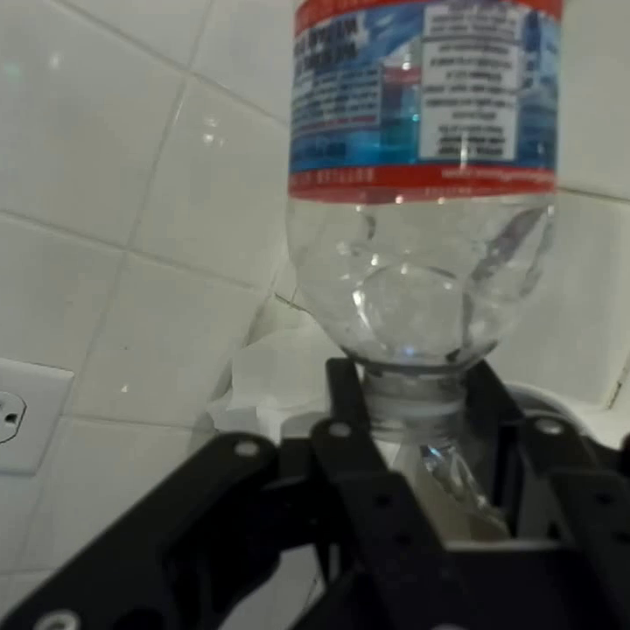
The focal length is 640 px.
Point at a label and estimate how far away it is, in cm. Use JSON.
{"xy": [425, 88], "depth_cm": 12.8}
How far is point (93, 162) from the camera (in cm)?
35.1
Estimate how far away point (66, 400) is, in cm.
38.3
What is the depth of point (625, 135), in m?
0.29
